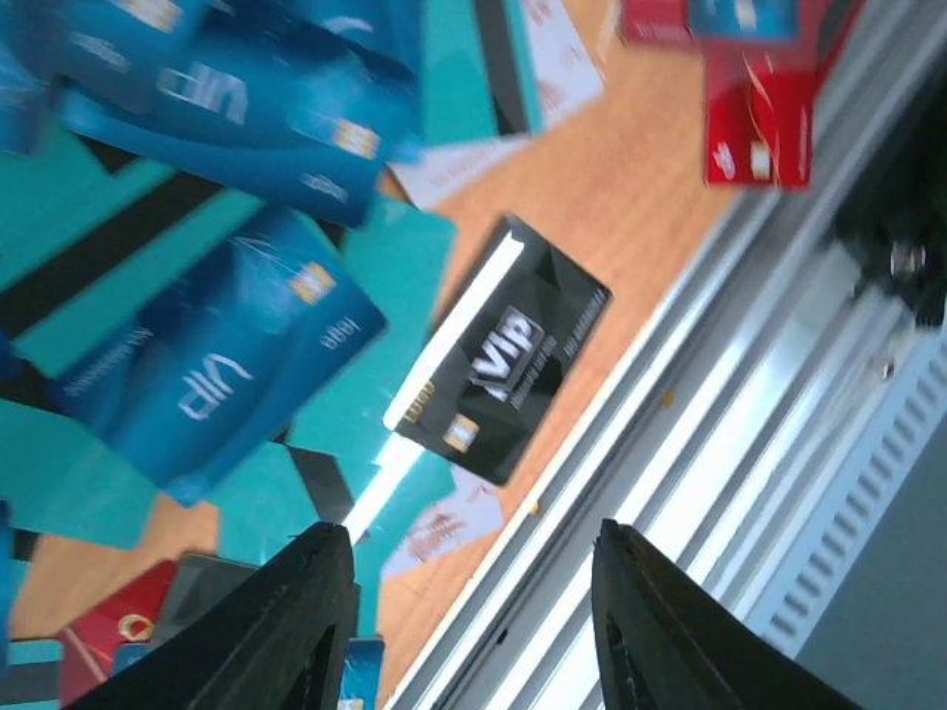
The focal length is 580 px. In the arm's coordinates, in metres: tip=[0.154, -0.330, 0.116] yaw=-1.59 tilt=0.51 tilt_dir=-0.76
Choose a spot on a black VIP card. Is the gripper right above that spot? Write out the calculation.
Black VIP card: pixel (475, 398)
Going straight down, the gripper lands at: (365, 426)
Gap right in the image ≈ 0.039 m
Gap up in the image ≈ 0.008 m
Image right, in the arm's axes = (cos(yaw), sin(yaw)) = (cos(-1.59), sin(-1.59)) = (-0.019, -1.000)
Image up, in the arm's axes = (-sin(yaw), cos(yaw)) = (1.000, -0.019)
Move = gap right * image right + gap up * image up = 0.039 * (-0.019, -1.000) + 0.008 * (1.000, -0.019) = (0.007, -0.039) m
Target = tip + move = (0.154, -0.330) + (0.007, -0.039) = (0.161, -0.369) m
Distance to move = sqrt(0.007^2 + (-0.039)^2) = 0.040 m
Lined up (within 0.02 m)? 0.040 >= 0.02, so no
